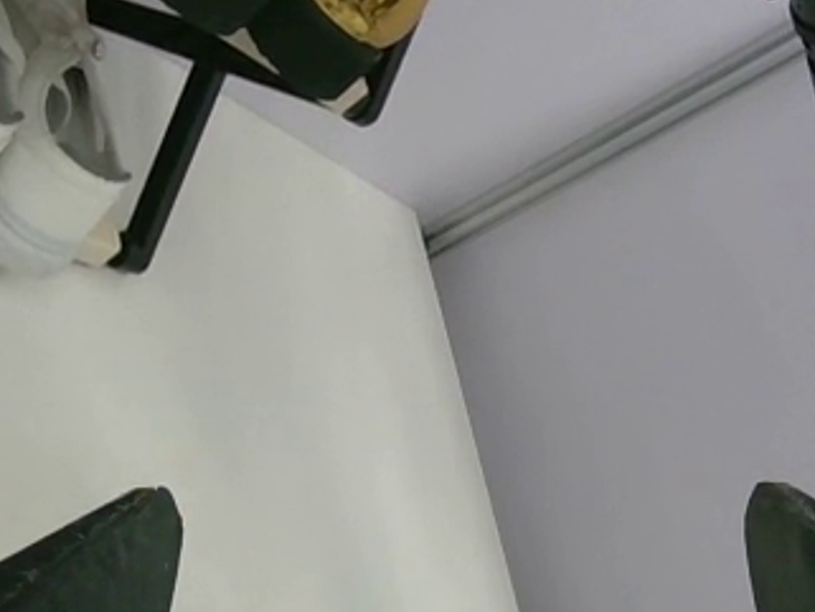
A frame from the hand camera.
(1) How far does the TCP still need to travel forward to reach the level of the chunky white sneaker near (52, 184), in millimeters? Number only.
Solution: 333
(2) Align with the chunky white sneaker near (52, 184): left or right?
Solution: left
